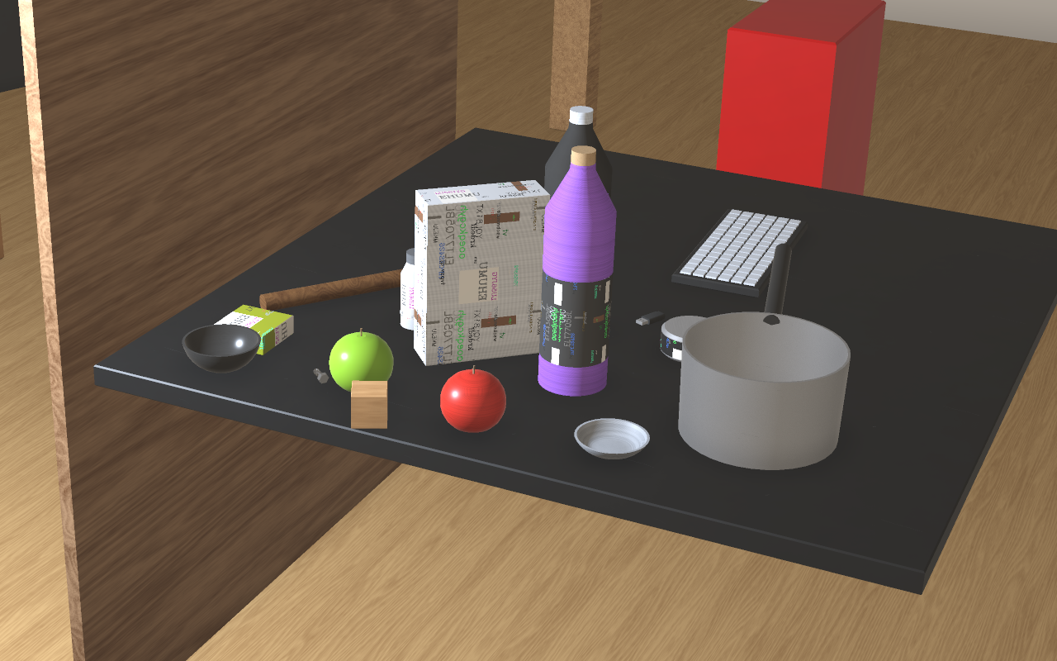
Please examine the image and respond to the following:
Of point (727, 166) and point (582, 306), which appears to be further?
point (727, 166)

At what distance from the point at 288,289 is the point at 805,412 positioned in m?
0.817

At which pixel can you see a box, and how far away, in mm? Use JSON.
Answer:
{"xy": [478, 271], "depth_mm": 2300}

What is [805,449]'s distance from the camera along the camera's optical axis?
210.9 centimetres

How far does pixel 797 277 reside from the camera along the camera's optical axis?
8.691ft

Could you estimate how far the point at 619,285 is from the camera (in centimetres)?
259.8

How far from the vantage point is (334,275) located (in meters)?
2.594

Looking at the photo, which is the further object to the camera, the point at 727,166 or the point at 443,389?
the point at 727,166

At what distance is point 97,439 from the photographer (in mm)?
2417

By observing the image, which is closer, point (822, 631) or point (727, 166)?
point (822, 631)

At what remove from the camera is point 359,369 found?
7.252ft

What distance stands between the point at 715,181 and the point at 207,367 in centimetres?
107.9

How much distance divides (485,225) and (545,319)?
14.3cm

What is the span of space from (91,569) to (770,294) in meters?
0.996

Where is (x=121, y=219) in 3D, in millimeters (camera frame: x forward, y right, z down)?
(2368, -535, -146)

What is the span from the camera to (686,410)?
84.59 inches

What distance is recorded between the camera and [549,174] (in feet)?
7.674

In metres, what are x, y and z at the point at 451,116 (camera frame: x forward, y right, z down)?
(3.240, -0.139, -0.384)
